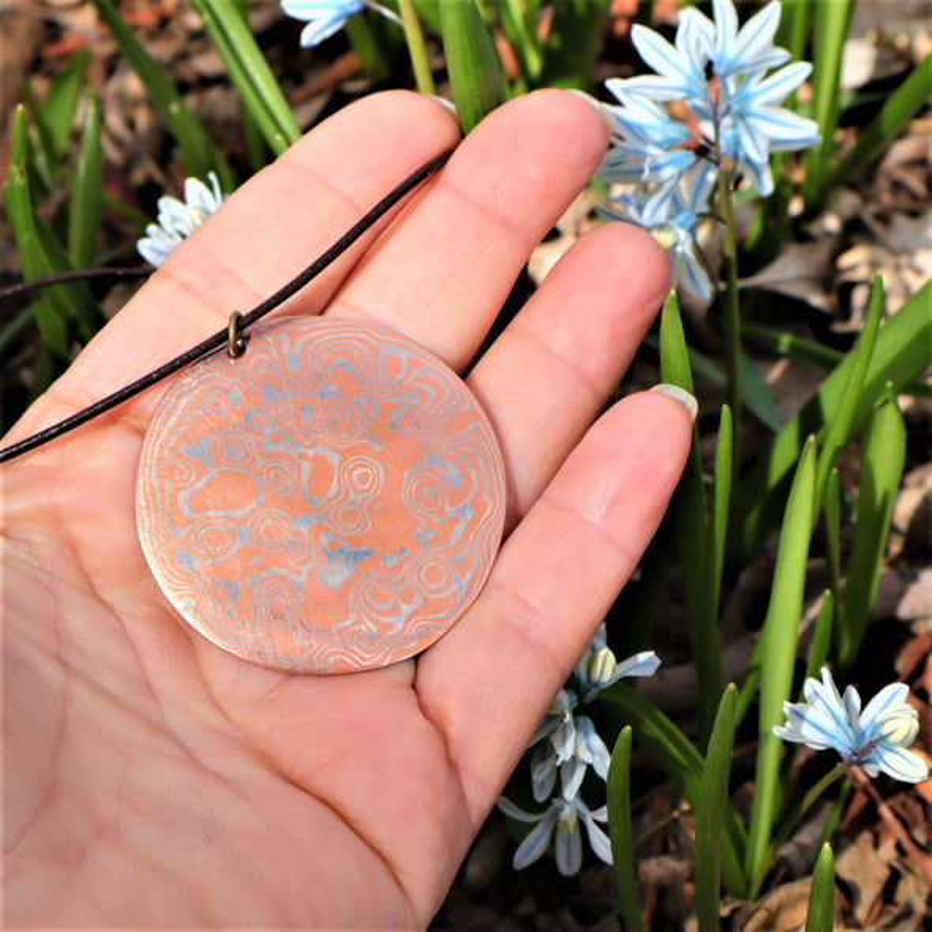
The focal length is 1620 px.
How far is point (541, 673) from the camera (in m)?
0.245
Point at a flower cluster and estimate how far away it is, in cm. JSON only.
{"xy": [572, 765], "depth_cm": 24.6}
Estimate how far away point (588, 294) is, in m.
0.268
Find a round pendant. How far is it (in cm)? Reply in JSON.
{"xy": [319, 498], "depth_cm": 26.0}
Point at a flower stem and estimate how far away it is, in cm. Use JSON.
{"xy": [729, 293], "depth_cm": 27.1}
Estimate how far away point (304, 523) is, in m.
0.259
